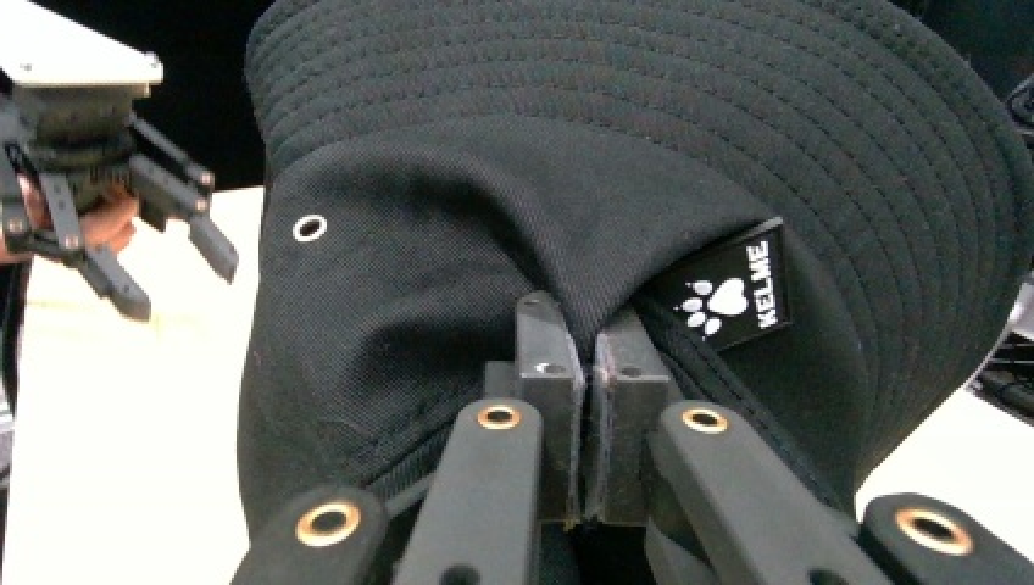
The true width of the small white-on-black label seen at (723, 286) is 20 mm.
